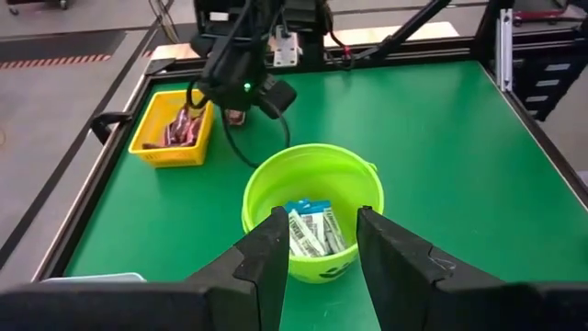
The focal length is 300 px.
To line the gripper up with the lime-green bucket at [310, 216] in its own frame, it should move 1cm to the right and 13cm down.
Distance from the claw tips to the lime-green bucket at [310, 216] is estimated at 27cm.
